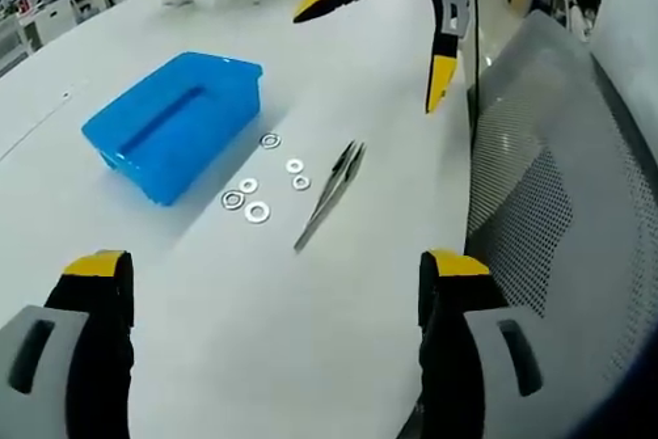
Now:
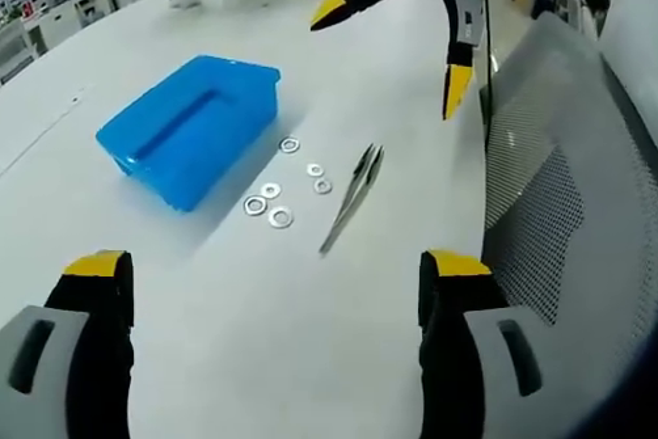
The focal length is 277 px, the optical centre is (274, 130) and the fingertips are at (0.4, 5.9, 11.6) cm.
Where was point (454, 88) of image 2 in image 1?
[437, 80]
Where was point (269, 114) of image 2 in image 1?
[251, 110]
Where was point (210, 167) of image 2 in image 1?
[192, 161]
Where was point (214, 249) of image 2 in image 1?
[193, 244]
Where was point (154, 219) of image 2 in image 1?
[136, 213]
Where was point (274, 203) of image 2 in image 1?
[252, 198]
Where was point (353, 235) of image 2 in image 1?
[331, 232]
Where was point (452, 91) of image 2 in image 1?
[435, 82]
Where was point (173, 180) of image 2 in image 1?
[155, 174]
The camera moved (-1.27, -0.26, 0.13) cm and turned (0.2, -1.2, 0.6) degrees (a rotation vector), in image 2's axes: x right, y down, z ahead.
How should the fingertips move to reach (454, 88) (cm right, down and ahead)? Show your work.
In image 1: (437, 80)
Lens distortion: too large to triangulate
Depth by eye ≈ 19.2 cm
Right of the camera ≈ 14.8 cm
Down from the camera ≈ -3.5 cm
From the fingertips = (right, down, depth) - fingertips = (14.8, -3.5, 19.2) - (0.4, 5.9, 11.6) = (14.4, -9.4, 7.6) cm
Between the fingers? no
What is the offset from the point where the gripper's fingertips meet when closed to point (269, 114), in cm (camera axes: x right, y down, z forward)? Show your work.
In image 1: (251, 110)
Lens distortion: small
Without the rotation = (251, 110) rotated by (-0.2, 1.2, -0.6) degrees = (257, 111)
Disparity in x = 257 - 269 = -12 px
Pixels from centre = 257 - 274 = -17 px
Depth = (focal length × move right - pixels from centre × move ahead) / disparity = (277 × (-1.27) - (-17) × 0.13) / (-12) = (-351.79 - (-2.21)) / (-12) = -349.58 / (-12) = 29.1 cm
Right of the camera = (x - centre x) × depth / focal length = (269 - 274) × 29.1 / 277 = -0.5 cm
Down from the camera = (y - centre y) × depth / focal length = (114 - 130) × 29.1 / 277 = -1.7 cm
From the fingertips = (right, down, depth) - fingertips = (-0.5, -1.7, 29.1) - (0.4, 5.9, 11.6) = (-0.9, -7.6, 17.5) cm
Between the fingers? no
